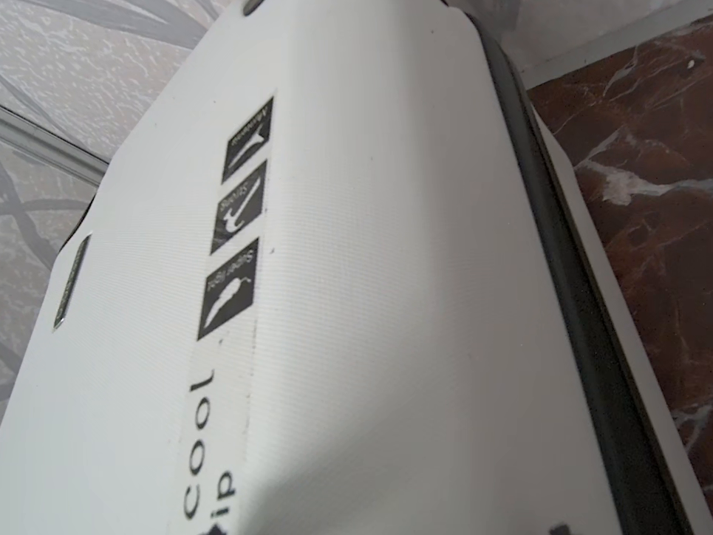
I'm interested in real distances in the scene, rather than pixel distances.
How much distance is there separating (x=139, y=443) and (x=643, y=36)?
1.213 ft

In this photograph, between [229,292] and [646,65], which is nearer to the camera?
[229,292]

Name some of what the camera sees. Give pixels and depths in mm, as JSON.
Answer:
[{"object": "white shell", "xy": [342, 365], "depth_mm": 103}]

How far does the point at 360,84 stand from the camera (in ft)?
0.469

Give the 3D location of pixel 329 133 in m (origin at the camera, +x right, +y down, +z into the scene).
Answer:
(-0.007, -0.034, 0.136)

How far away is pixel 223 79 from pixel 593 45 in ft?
0.955

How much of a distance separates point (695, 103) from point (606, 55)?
0.083 meters

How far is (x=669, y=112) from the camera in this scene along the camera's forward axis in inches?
11.57

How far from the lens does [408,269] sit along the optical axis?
11.0cm

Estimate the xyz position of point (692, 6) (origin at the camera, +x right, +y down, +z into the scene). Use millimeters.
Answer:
(219, -159, 316)

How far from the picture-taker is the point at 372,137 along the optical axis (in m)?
0.131

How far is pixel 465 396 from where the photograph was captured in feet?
0.317

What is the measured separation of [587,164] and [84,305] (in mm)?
303

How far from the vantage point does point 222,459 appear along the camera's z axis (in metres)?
0.112

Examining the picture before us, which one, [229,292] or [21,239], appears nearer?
[229,292]

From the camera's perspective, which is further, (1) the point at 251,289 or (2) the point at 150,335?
(2) the point at 150,335

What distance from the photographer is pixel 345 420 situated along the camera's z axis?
98 mm

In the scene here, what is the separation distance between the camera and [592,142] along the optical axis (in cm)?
32.7
